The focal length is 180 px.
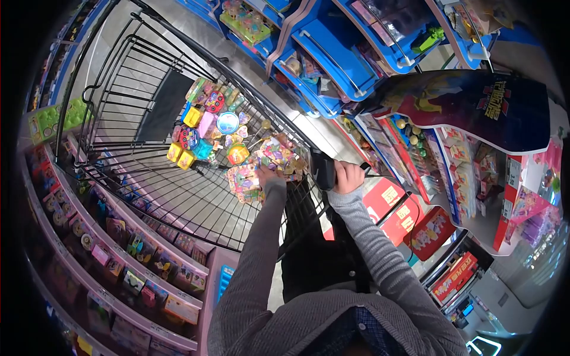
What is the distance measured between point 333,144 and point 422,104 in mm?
902

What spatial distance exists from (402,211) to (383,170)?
73.8cm

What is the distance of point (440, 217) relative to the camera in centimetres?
77.9

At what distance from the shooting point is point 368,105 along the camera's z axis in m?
0.676

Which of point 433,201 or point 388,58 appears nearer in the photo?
point 388,58

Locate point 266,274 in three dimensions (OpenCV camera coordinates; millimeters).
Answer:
(-54, 172, 298)

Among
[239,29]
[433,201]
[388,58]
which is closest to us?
[388,58]

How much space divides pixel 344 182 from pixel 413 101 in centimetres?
37.4

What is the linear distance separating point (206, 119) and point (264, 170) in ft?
0.993

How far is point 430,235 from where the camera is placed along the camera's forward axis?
756 millimetres

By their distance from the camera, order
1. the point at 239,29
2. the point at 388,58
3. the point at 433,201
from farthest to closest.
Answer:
the point at 433,201 → the point at 239,29 → the point at 388,58

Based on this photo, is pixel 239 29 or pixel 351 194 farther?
pixel 239 29

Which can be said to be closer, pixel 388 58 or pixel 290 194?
pixel 388 58

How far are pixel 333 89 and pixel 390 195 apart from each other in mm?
1184

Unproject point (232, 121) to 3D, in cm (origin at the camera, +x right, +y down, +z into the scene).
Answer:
(-24.7, -22.7, 65.9)

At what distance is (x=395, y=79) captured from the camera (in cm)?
62.9

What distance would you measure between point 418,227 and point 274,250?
2.900 ft

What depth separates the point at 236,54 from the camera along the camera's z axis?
91.6 centimetres

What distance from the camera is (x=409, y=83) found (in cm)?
52.5

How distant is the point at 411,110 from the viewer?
1.434ft

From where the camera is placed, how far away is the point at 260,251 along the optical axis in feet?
1.175

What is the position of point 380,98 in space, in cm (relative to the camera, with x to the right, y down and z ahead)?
(34.5, -33.2, 63.9)

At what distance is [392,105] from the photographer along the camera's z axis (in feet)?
1.771
